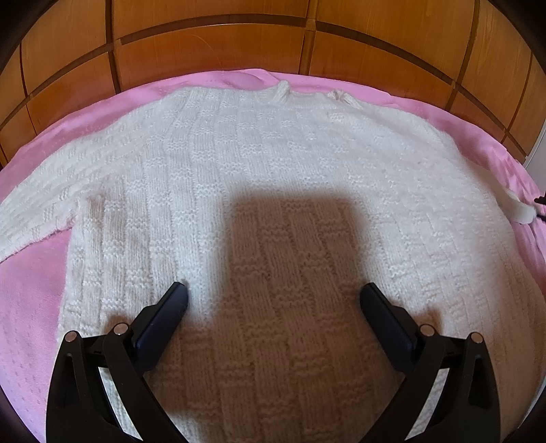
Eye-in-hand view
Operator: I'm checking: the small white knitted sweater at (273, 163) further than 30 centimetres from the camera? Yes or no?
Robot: no
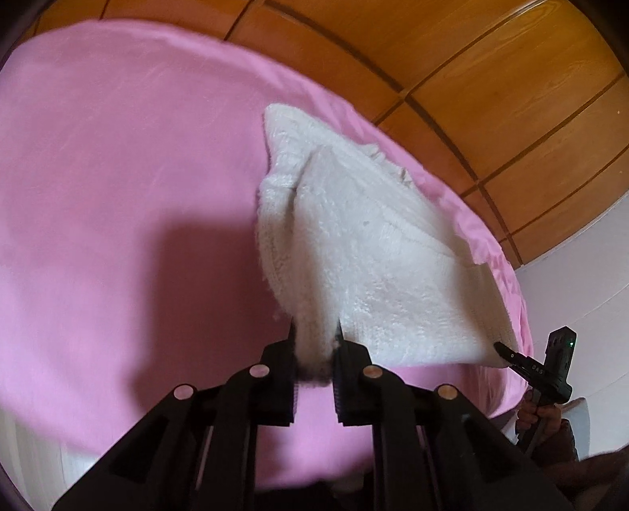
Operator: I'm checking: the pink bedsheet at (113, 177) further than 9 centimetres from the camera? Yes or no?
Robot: yes
